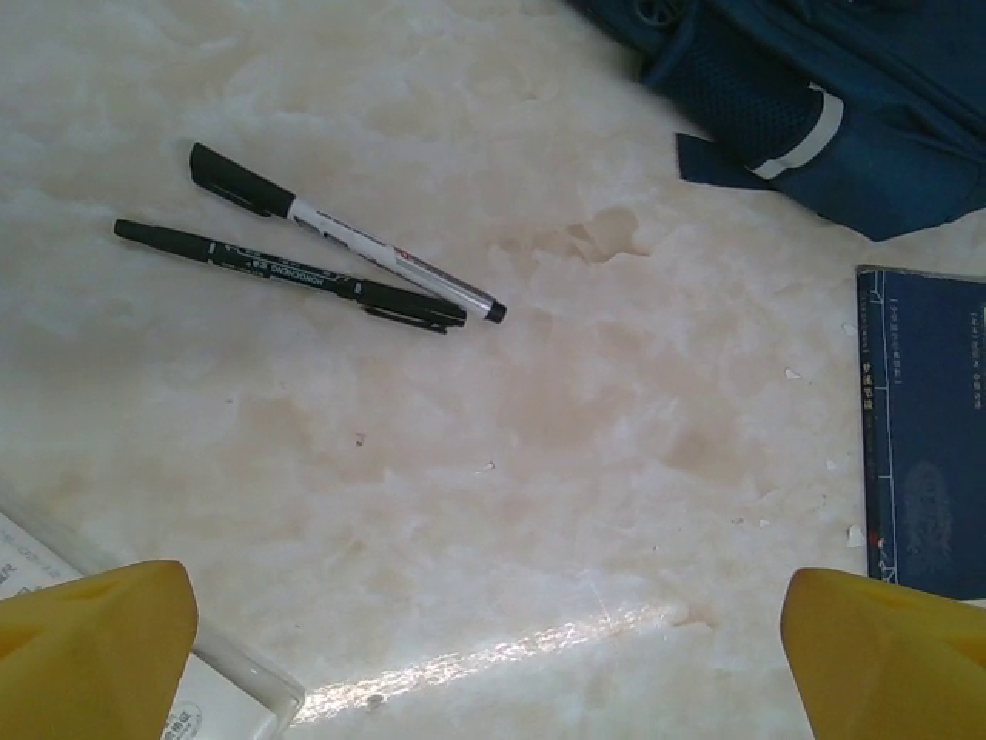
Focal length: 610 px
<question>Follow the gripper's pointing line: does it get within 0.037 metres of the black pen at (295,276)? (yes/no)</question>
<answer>no</answer>
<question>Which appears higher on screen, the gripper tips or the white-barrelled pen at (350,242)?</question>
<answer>the white-barrelled pen at (350,242)</answer>
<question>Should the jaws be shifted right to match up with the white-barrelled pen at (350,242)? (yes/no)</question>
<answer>no</answer>
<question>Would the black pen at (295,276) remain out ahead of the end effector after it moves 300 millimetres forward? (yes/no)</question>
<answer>no</answer>
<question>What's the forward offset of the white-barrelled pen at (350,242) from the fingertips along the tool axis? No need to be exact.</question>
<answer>18 centimetres</answer>
